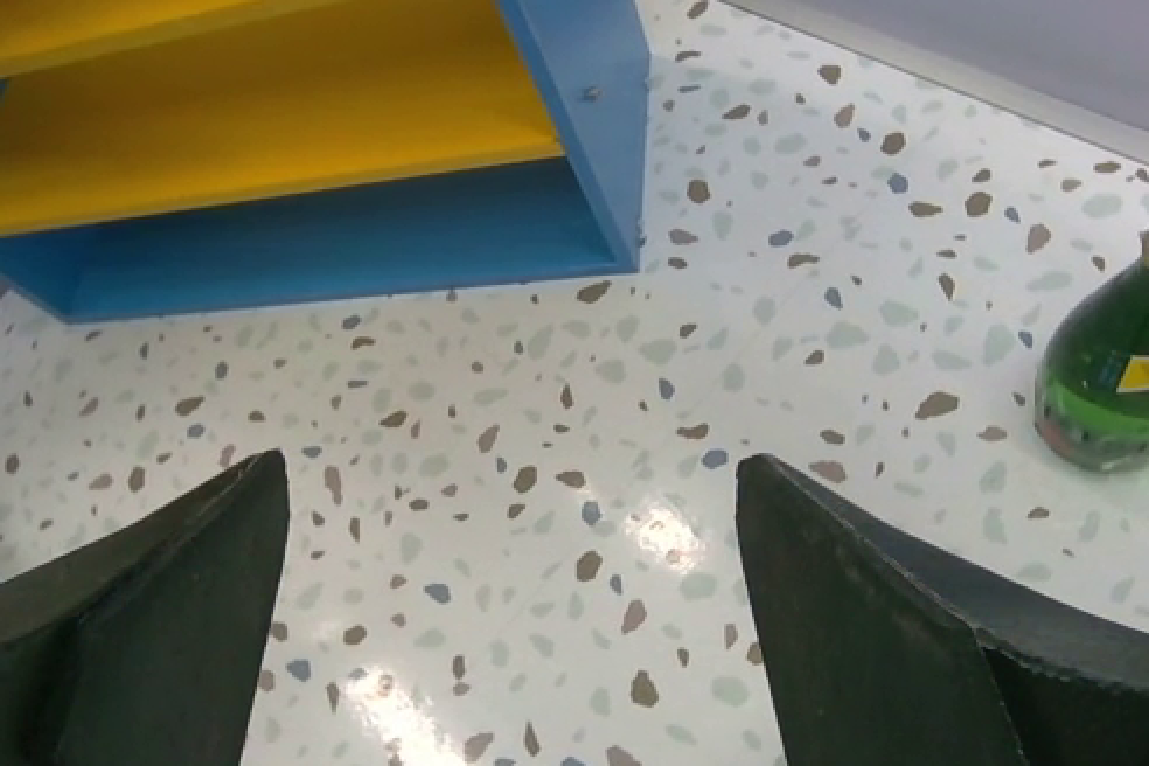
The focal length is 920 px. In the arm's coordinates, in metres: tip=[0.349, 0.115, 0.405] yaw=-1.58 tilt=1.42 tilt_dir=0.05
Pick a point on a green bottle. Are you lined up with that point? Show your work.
Green bottle: pixel (1131, 360)
Going straight down, the gripper lands at: (768, 763)
Offset right in the image ≈ 0.180 m
Offset up in the image ≈ 0.136 m
Image right, in the arm's axes = (cos(yaw), sin(yaw)) = (cos(-1.58), sin(-1.58)) = (-0.009, -1.000)
Image up, in the arm's axes = (-sin(yaw), cos(yaw)) = (1.000, -0.009)
Move = offset right · image right + offset up · image up = 0.180 · (-0.009, -1.000) + 0.136 · (1.000, -0.009) = (0.134, -0.181) m
Target = tip + move = (0.349, 0.115) + (0.134, -0.181) = (0.483, -0.066) m
Distance to move = √(0.134² + (-0.181)²) = 0.225 m
Lined up (within 0.02 m)? 0.225 ≥ 0.02, so no
